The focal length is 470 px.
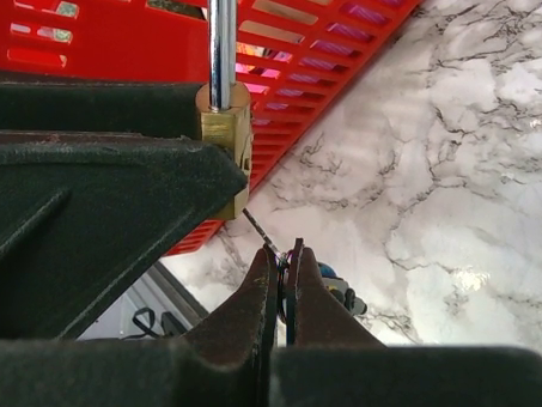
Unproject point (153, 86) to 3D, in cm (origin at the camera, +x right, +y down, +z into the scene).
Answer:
(-3.0, -3.1, 12.5)

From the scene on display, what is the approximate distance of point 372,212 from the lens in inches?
12.32

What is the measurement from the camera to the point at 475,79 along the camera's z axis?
248 mm

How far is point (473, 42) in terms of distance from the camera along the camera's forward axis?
249 millimetres

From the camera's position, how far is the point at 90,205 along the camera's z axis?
102 mm

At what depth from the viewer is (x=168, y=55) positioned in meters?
0.244

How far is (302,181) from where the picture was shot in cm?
38.3

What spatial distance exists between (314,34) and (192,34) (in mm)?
71

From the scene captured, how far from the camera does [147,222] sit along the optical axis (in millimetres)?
105

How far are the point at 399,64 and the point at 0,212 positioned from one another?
0.838ft

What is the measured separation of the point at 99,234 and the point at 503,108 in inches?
8.28

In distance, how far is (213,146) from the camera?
9.9 cm

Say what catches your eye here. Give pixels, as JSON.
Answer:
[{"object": "blade", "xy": [259, 230]}]

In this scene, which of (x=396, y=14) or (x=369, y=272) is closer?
(x=396, y=14)

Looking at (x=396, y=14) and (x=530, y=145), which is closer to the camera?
(x=530, y=145)

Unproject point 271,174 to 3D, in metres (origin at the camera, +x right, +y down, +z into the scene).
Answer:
(0.001, -0.026, 0.423)

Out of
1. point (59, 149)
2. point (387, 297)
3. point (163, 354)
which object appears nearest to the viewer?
point (163, 354)

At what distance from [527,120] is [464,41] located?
0.062m
